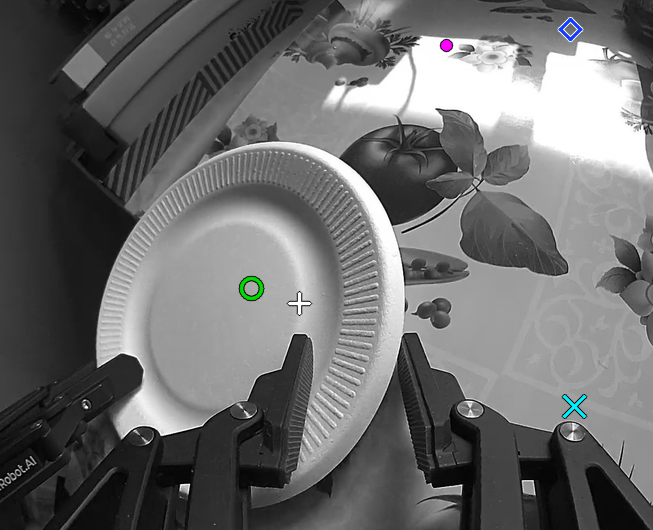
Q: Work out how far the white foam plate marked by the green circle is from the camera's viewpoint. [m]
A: That's 0.159 m.
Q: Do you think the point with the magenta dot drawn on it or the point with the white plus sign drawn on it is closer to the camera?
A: The point with the white plus sign drawn on it is in front.
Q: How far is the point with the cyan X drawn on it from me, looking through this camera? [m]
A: That's 0.089 m.
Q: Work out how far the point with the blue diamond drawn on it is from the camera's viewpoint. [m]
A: Estimated at 0.162 m.
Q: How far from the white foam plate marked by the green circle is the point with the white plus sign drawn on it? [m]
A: Somewhere around 0.028 m.
